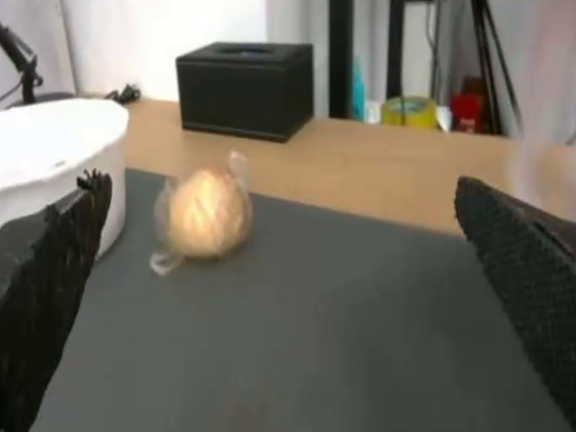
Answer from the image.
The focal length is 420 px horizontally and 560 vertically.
**Say the depth of the spot at pixel x=223, y=248. No need to be exact.**
about 0.40 m

**Judging from the image, how far is the spot at pixel x=110, y=129 from the spot at pixel x=163, y=56? No need to be exact.**
about 0.42 m

**What's the camera depth reading for the spot at pixel x=375, y=214? No need to be exact.**
about 0.47 m

**is the spot at pixel x=352, y=238 more distant from the lens than the spot at pixel x=448, y=147
(yes/no)**
no

**How far do you reckon the spot at pixel x=375, y=214 is from the spot at pixel x=352, y=238? No need to be exact.**
about 0.05 m

**farther from camera: the spot at pixel x=163, y=56 or the spot at pixel x=194, y=405?**
the spot at pixel x=163, y=56

**How far is the spot at pixel x=110, y=129 from me, looking through this camera? No need to be exact.**
about 0.46 m

